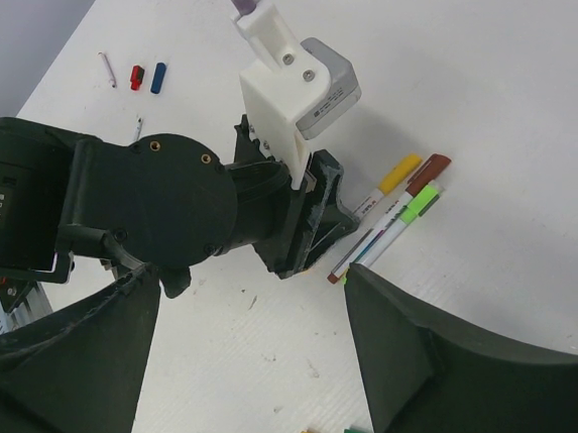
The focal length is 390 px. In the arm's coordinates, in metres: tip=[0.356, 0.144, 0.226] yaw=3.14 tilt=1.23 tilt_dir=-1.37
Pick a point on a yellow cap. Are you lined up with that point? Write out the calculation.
Yellow cap: pixel (413, 160)
Going straight down, the gripper lands at: (378, 310)
Gap right in the picture ≈ 0.041 m
Gap up in the picture ≈ 0.122 m
Picture right, in the arm's axes = (cos(yaw), sin(yaw)) = (cos(3.14), sin(3.14)) = (-1.000, 0.002)
Picture up, in the arm's axes = (-sin(yaw), cos(yaw)) = (-0.002, -1.000)
Move = gap right × picture right + gap up × picture up = 0.041 × (-1.000, 0.002) + 0.122 × (-0.002, -1.000) = (-0.041, -0.122) m
Target = tip + move = (0.356, 0.144) + (-0.041, -0.122) = (0.315, 0.022) m
Length of the move = √((-0.041)² + (-0.122)²) = 0.129 m
Lined up (within 0.02 m)? 0.129 ≥ 0.02, so no
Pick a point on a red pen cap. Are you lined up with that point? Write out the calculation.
Red pen cap: pixel (438, 161)
Going straight down, the gripper lands at: (378, 310)
Gap right in the picture ≈ 0.061 m
Gap up in the picture ≈ 0.116 m
Picture right, in the arm's axes = (cos(yaw), sin(yaw)) = (cos(3.14), sin(3.14)) = (-1.000, 0.002)
Picture up, in the arm's axes = (-sin(yaw), cos(yaw)) = (-0.002, -1.000)
Move = gap right × picture right + gap up × picture up = 0.061 × (-1.000, 0.002) + 0.116 × (-0.002, -1.000) = (-0.061, -0.116) m
Target = tip + move = (0.356, 0.144) + (-0.061, -0.116) = (0.295, 0.028) m
Length of the move = √((-0.061)² + (-0.116)²) = 0.131 m
Lined up (within 0.02 m)? 0.131 ≥ 0.02, so no
